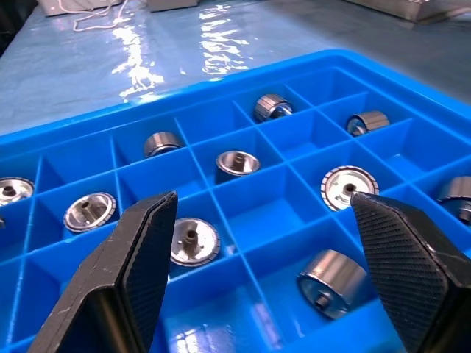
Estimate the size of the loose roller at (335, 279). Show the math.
True size: about 3.2 cm
Edge pixels: (312, 306), (353, 260)
Apparent size = sqrt((353 - 312)^2 + (306 - 260)^2) = 62 px
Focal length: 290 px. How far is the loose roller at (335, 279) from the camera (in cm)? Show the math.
Depth = focal length * true size / apparent size = 290 * 3.2 / 62 = 15.0 cm
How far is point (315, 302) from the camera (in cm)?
15.0
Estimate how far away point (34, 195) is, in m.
0.19
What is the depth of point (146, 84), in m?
0.40
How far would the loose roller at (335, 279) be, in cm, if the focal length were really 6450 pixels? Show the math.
Depth = focal length * true size / apparent size = 6450 * 3.2 / 62 = 332.9 cm
